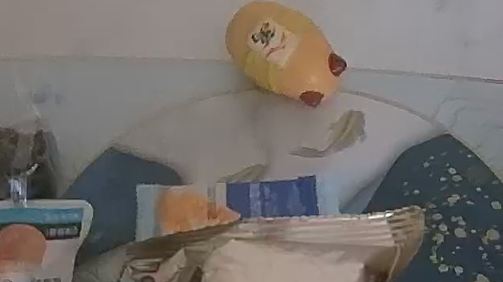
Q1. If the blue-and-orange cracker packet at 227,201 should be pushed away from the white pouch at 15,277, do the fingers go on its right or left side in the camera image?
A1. left

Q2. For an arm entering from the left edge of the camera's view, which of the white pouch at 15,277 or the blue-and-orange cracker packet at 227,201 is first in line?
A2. the white pouch

